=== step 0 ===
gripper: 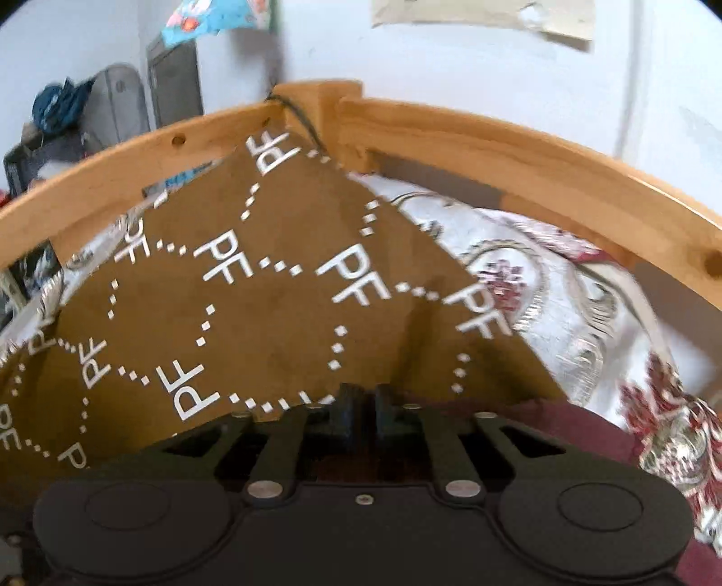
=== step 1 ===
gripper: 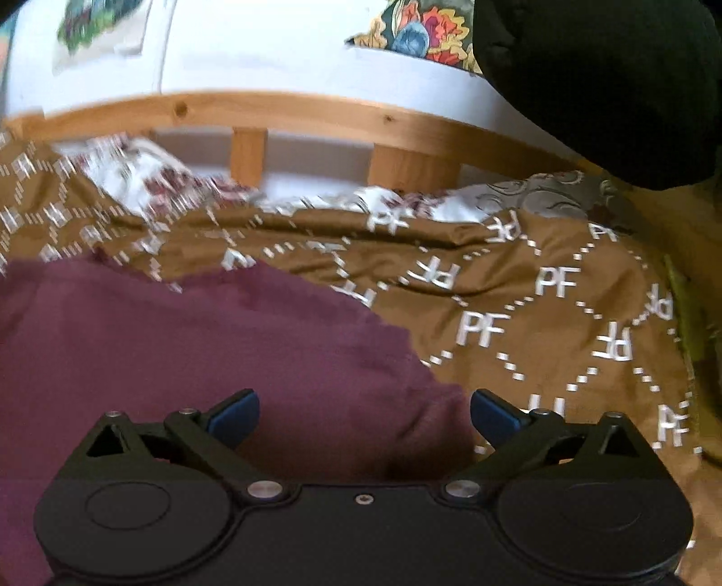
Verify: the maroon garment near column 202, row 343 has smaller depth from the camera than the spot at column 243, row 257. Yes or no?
Yes

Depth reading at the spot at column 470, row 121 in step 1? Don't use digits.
Seventeen inches

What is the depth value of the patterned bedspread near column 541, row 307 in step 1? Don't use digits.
Nine inches

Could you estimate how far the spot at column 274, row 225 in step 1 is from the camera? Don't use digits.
Eleven inches

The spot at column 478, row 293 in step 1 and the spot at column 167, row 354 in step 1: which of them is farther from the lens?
The spot at column 478, row 293 in step 1

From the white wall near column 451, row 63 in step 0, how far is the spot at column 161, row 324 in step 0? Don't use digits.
Thirteen inches

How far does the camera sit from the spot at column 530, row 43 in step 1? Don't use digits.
Six inches

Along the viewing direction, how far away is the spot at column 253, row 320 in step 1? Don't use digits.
Nine inches

